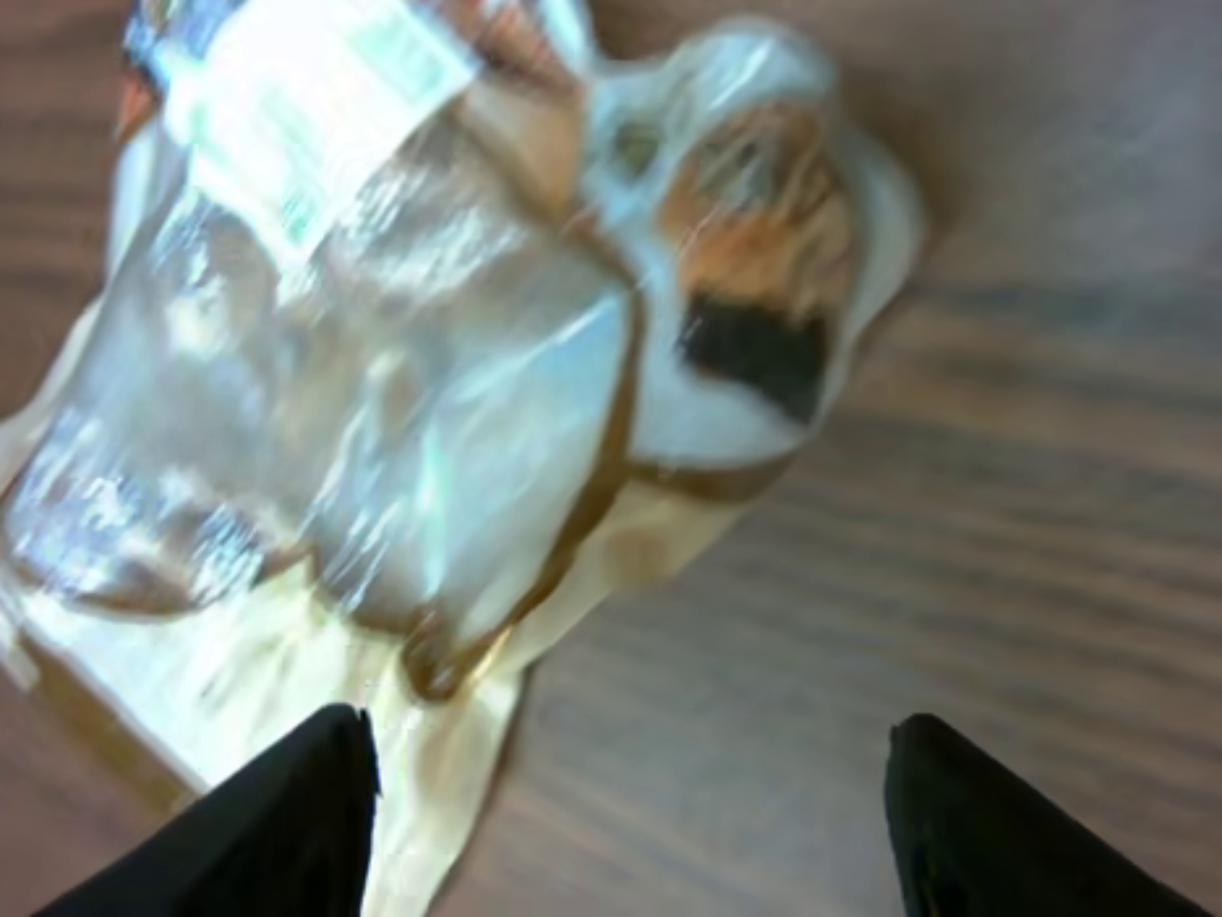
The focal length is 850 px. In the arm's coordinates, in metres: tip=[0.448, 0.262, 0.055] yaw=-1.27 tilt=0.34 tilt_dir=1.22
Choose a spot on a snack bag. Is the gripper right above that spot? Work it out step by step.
Snack bag: pixel (510, 262)
Where the gripper would land: (743, 566)
Error right in the picture: about -0.031 m
Error up in the picture: about 0.053 m
Picture right, in the arm's axes = (cos(yaw), sin(yaw)) = (cos(-1.27), sin(-1.27)) = (0.296, -0.955)
Picture up, in the arm's axes = (-sin(yaw), cos(yaw)) = (0.955, 0.296)
Move = error right * picture right + error up * picture up = -0.031 * (0.296, -0.955) + 0.053 * (0.955, 0.296) = (0.041, 0.045) m
New position = tip + move = (0.448, 0.262) + (0.041, 0.045) = (0.489, 0.307) m
Length of the move = sqrt(0.041^2 + 0.045^2) = 0.061 m
Lined up (within 0.02 m)? 0.061 >= 0.02, so no
